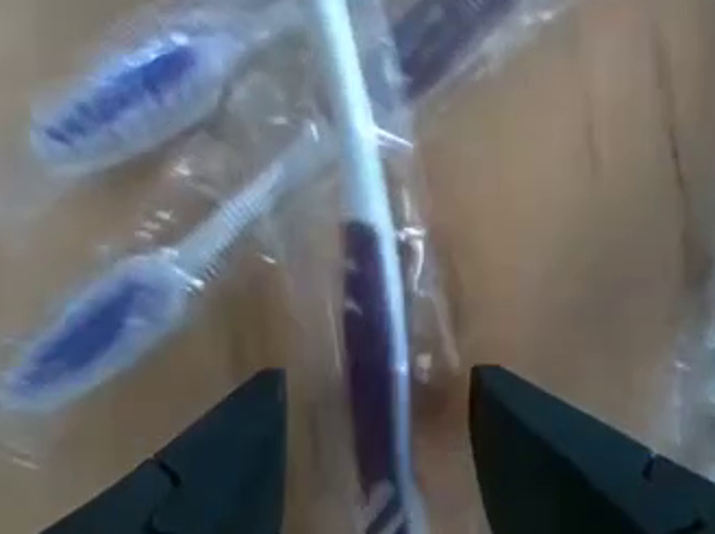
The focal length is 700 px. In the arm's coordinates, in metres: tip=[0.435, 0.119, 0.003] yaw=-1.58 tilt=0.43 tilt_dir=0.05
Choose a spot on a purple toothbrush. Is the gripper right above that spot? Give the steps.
Purple toothbrush: pixel (361, 348)
Where the gripper would land: (389, 389)
Offset right in the picture ≈ -0.004 m
Offset up in the picture ≈ 0.006 m
Picture right, in the arm's axes = (cos(yaw), sin(yaw)) = (cos(-1.58), sin(-1.58)) = (-0.009, -1.000)
Picture up, in the arm's axes = (-sin(yaw), cos(yaw)) = (1.000, -0.009)
Move = offset right × picture right + offset up × picture up = -0.004 × (-0.009, -1.000) + 0.006 × (1.000, -0.009) = (0.006, 0.004) m
Goal = tip + move = (0.435, 0.119) + (0.006, 0.004) = (0.441, 0.123) m
Distance to move = √(0.006² + 0.004²) = 0.007 m
Lined up (within 0.02 m)? 0.007 < 0.02, so yes
